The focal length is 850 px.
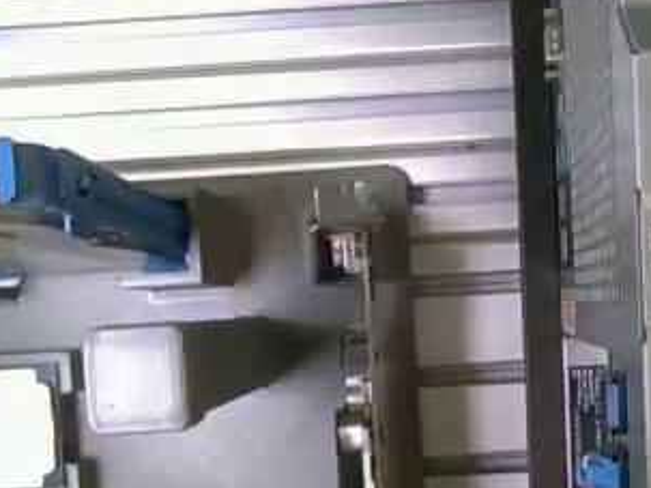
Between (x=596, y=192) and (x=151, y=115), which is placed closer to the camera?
(x=596, y=192)

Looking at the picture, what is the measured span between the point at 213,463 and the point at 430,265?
0.415 ft

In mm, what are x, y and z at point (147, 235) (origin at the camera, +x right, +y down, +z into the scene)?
(-61, -2, 307)

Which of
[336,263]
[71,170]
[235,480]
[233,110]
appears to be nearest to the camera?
[71,170]

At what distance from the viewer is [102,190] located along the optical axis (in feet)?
0.88

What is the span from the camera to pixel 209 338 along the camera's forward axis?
26.4cm

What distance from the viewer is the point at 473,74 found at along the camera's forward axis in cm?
37.2

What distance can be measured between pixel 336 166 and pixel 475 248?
70 millimetres

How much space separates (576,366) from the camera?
1.109 feet

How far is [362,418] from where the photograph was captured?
0.29 metres

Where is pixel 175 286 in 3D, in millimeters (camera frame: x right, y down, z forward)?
(-59, 18, 353)

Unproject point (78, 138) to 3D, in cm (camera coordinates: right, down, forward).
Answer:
(-10.7, -4.5, 39.9)

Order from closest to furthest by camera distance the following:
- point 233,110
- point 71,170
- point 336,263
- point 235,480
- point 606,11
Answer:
point 606,11 → point 71,170 → point 336,263 → point 235,480 → point 233,110

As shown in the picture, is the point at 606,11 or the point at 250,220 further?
the point at 250,220

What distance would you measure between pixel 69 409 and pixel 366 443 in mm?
153

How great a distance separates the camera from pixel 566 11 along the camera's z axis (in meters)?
0.30

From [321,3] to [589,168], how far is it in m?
0.17

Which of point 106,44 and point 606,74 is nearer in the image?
point 606,74

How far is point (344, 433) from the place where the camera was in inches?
11.38

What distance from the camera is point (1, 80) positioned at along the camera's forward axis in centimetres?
40.7

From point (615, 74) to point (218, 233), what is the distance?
193 millimetres

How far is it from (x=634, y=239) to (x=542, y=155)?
0.512 feet

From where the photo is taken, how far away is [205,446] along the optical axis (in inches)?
14.49
